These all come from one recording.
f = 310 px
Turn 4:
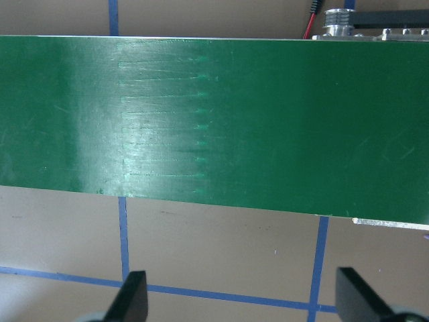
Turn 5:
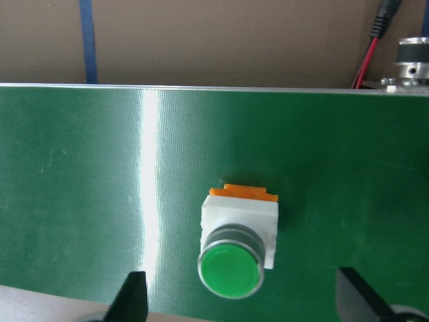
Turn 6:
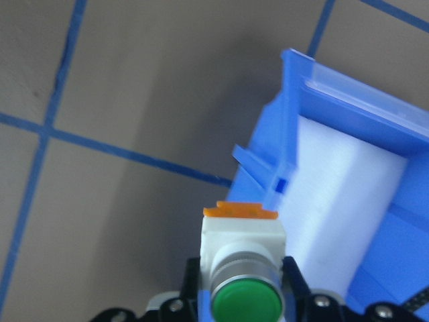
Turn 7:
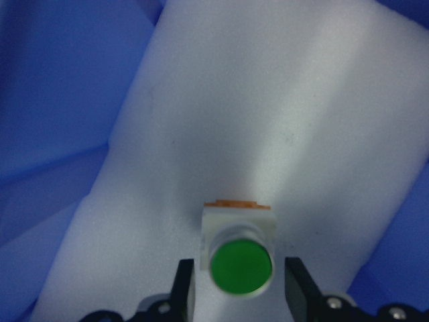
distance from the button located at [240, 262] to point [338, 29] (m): 0.16
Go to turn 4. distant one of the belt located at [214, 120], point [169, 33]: point [169, 33]
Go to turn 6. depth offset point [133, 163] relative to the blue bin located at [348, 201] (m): -0.05
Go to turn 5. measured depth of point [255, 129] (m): 0.17
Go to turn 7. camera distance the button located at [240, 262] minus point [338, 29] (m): -0.04
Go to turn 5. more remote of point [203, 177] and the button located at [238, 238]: point [203, 177]
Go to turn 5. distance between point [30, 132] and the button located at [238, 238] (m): 0.15
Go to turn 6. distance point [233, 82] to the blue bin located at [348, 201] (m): 0.20
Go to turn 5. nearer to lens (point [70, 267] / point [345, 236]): point [345, 236]
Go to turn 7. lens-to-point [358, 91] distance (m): 0.21
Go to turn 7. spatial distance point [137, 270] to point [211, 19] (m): 0.18
